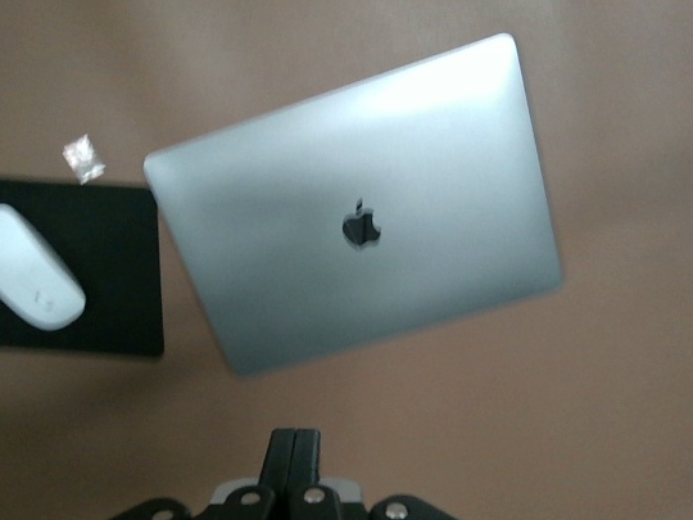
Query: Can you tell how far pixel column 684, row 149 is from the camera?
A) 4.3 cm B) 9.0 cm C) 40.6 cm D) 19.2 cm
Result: C
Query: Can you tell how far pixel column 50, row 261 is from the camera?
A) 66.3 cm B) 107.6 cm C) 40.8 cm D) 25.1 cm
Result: C
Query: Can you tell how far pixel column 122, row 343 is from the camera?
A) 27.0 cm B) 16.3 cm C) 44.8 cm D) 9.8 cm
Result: C
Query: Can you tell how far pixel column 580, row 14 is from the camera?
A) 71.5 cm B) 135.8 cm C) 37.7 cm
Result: C
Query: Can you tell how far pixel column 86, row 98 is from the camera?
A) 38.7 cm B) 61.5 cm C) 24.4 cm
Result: A
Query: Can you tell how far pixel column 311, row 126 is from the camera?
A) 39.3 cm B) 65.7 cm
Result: A
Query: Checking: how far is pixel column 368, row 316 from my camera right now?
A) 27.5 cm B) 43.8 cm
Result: B
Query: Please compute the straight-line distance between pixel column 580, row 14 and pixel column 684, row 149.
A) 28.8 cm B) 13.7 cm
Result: B
